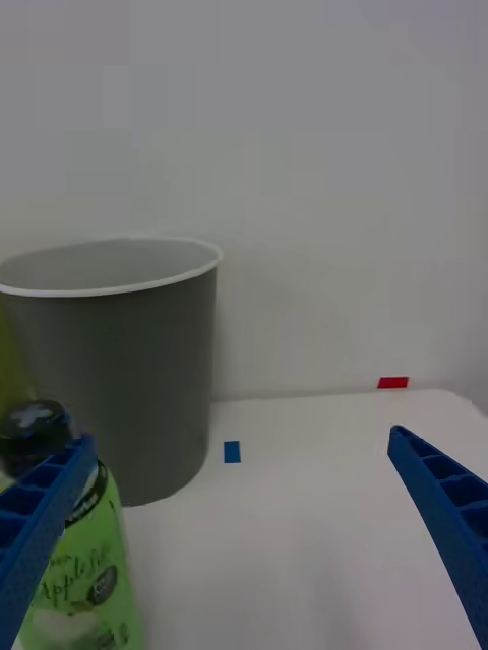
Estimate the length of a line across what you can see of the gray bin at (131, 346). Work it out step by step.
Actual size ≈ 23.5 cm
Edges: (110, 240), (110, 467)
Size in pixels = 467 - 240 = 227 px
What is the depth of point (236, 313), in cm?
50.5
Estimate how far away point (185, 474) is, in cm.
41.3
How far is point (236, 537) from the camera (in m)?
0.362
